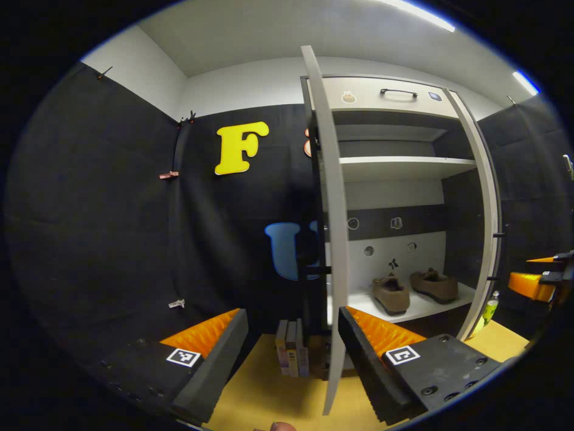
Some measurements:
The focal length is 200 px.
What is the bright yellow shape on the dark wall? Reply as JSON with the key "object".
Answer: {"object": "letter F"}
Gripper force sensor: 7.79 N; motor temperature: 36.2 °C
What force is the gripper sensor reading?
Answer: 7.79 N
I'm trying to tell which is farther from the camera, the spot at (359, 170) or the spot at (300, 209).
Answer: The spot at (300, 209)
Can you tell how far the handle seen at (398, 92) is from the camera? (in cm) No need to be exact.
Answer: 38 centimeters
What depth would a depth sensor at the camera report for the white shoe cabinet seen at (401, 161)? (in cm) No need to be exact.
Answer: 42 centimeters
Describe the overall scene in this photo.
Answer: A robot gripper with orange-tipped fingers faces a pale cabinet with an open door and shelves inside. A pair of brown shoes sits on one of the shelves. Dark cloth-like panels cover the walls behind, with a couple of large colored letters on them.
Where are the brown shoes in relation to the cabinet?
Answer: The brown shoes are on a shelf inside the open cabinet.
